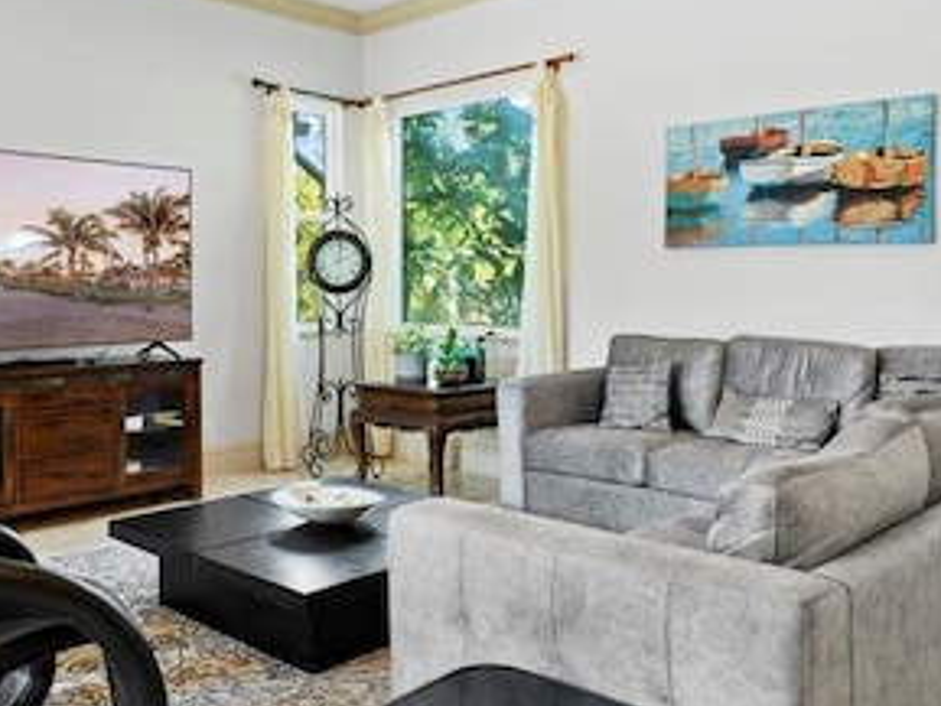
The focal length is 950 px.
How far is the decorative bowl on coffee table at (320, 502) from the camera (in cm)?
318.1
